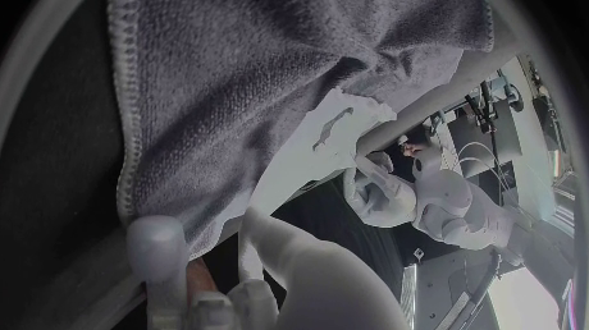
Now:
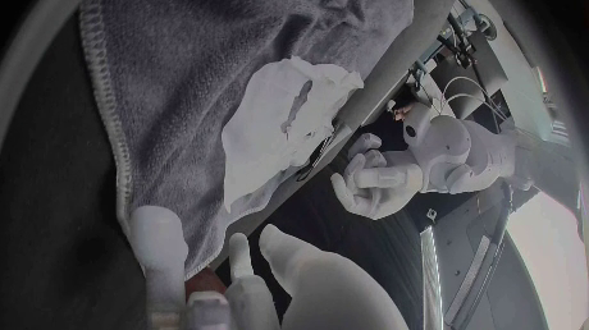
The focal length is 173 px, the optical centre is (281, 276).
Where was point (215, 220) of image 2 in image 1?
[217, 218]
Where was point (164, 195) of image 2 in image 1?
[173, 192]
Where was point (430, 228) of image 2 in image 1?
[415, 266]
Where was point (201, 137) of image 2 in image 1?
[223, 143]
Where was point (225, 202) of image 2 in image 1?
[230, 203]
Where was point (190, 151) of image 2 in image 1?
[208, 154]
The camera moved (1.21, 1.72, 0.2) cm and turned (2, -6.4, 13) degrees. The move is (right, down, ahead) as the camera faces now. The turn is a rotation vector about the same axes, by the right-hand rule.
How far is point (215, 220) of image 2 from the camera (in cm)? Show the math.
Match in image 1: (217, 218)
Lens distortion: too large to triangulate
Depth ≈ 15.5 cm
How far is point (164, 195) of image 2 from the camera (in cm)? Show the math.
Match in image 1: (173, 192)
Lens distortion: too large to triangulate
Depth ≈ 8.1 cm
